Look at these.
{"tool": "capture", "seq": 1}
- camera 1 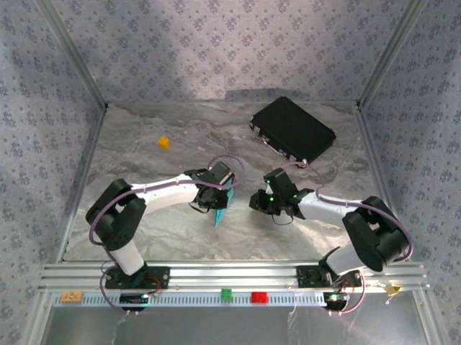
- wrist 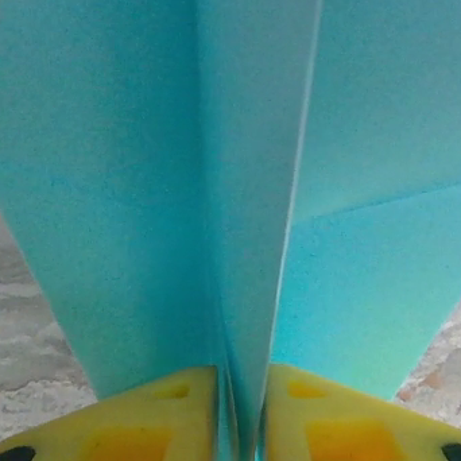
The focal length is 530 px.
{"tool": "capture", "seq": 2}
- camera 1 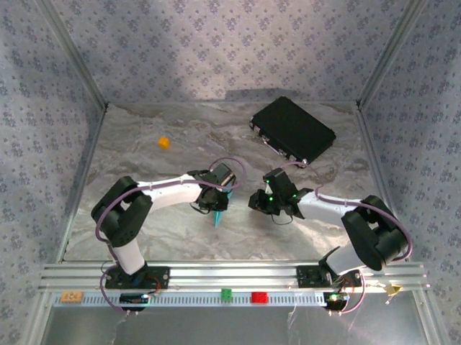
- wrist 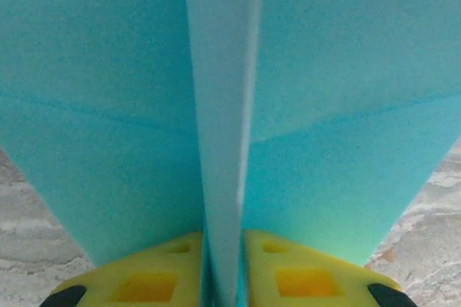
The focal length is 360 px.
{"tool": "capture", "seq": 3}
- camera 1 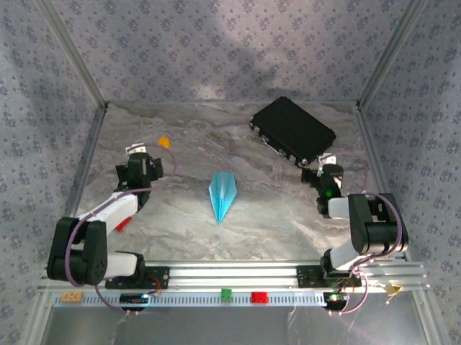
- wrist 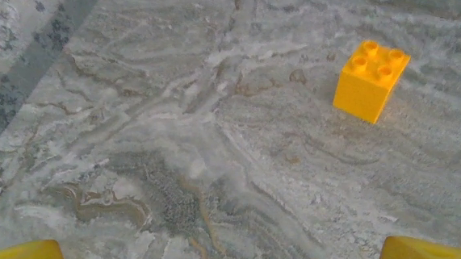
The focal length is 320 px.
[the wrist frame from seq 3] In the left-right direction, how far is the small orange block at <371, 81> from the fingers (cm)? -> 9.4 cm right
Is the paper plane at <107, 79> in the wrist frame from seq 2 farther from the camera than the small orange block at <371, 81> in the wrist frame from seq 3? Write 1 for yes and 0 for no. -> 0
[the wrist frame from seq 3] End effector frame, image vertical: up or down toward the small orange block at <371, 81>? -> up
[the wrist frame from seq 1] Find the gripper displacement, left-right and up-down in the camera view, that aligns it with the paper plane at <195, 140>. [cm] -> 0.7 cm left / 4.3 cm up
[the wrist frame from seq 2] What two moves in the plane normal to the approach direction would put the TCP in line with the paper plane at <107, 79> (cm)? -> 2.1 cm left / 5.1 cm up
